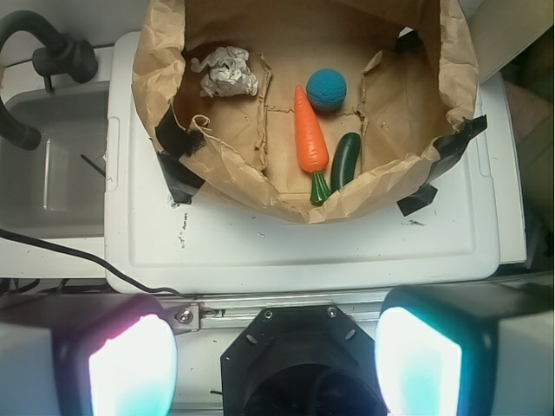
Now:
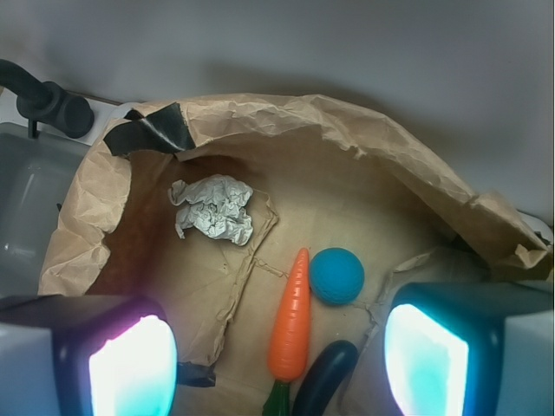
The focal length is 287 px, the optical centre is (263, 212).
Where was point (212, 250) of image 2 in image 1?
[232, 111]
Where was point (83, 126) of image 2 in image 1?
[93, 66]
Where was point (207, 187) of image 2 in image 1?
[218, 52]
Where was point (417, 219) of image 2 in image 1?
[366, 43]
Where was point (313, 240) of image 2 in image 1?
[302, 80]
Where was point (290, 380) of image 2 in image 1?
[322, 169]
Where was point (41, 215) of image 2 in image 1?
[69, 170]
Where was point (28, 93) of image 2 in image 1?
[50, 37]
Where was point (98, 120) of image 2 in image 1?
[101, 62]
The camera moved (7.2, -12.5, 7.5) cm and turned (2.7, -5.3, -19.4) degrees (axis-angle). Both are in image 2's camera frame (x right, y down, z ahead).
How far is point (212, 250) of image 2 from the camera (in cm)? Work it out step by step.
Same point in image 1: (232, 111)
Lens distortion: small
With the camera's turn undone = (232, 111) rotated by (-2.7, 5.3, 19.4) degrees = (291, 126)
Parallax in y = 126 - 250 = -124 px
Pixels from centre = 126 - 212 = -86 px
Depth = (focal length * move down - pixels from centre * move ahead) / parallax = (287 * (-12.5) - (-86) * 7.5) / (-124) = (-3587.5 - (-645)) / (-124) = -2942.5 / (-124) = 23.7 cm
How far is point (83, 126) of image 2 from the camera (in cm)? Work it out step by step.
Same point in image 1: (93, 66)
Lens distortion: too large to triangulate
Depth ≈ 27.3 cm
